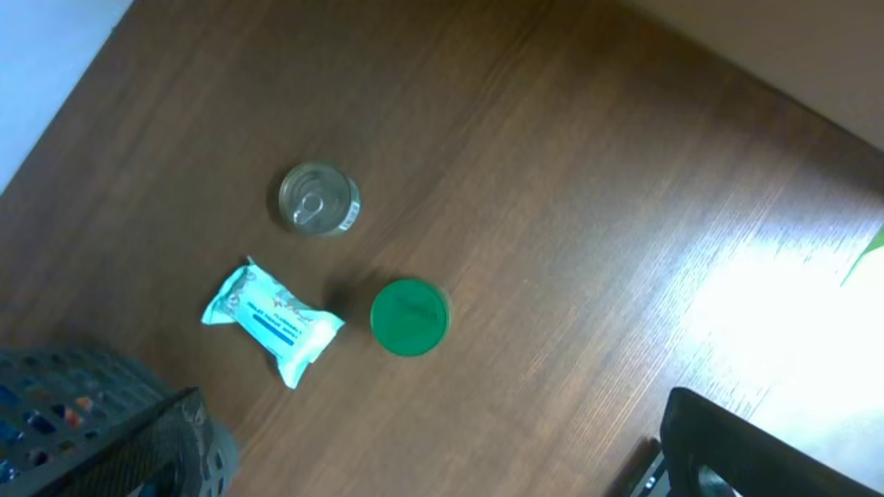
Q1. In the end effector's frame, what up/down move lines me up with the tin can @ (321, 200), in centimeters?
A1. down: 7.2 centimeters

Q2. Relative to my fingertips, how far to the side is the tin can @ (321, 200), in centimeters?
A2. left: 11.9 centimeters

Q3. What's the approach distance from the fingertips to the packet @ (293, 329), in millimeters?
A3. about 291 millimeters

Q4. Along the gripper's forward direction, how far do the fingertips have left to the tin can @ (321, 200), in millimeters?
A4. about 354 millimeters

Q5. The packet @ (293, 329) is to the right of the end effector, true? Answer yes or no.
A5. no

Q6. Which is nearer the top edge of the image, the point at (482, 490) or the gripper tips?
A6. the gripper tips

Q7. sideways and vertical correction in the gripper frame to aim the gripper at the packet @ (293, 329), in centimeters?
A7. left: 14.3 centimeters, down: 18.2 centimeters

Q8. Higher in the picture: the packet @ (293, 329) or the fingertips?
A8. the packet @ (293, 329)

